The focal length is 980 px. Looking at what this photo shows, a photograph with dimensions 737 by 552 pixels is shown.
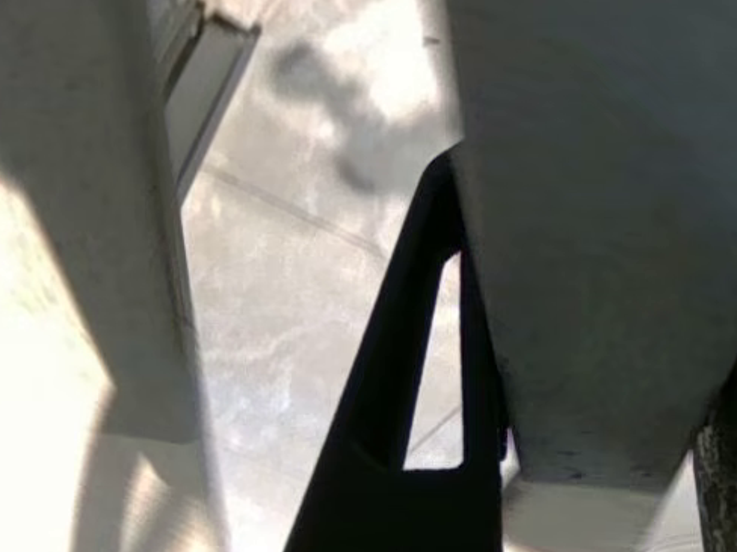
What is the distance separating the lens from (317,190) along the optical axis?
4.039ft

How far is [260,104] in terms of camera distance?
1.185 meters

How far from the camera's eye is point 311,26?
3.527ft

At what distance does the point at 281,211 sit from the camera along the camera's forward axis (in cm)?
128.1

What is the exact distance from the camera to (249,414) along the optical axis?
5.106ft
